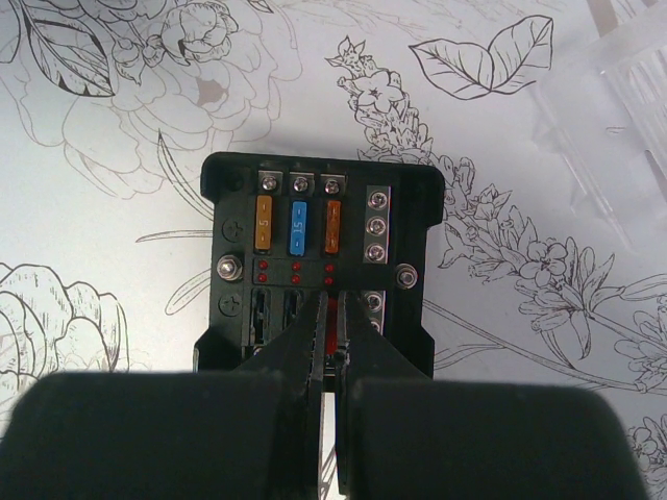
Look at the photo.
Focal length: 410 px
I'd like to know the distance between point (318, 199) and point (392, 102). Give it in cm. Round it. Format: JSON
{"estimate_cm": 6}
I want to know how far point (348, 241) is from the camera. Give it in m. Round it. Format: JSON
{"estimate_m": 0.15}
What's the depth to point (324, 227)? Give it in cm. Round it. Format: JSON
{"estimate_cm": 15}
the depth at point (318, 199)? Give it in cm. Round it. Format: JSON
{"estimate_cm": 15}
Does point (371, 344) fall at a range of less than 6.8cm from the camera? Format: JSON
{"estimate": false}
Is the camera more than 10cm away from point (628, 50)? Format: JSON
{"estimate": true}
